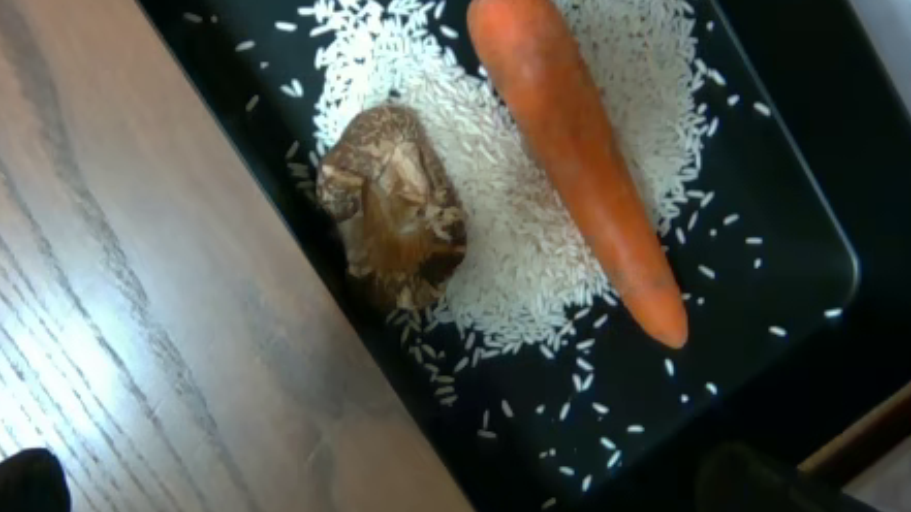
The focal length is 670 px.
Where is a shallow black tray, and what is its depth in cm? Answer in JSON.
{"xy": [878, 230], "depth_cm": 24.5}
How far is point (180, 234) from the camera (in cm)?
22.6
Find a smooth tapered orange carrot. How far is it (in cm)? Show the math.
Location: (525, 44)
Opposite edges: (554, 183), (618, 148)
Span in pixels = √((618 − 554)² + (183 − 148)²) = 73 px
True span ≈ 2.3 cm
Depth = focal length × true span ÷ span in pixels = 670 × 2.3 ÷ 73 = 21.1 cm
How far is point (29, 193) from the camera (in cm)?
21.9
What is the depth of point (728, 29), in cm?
24.6
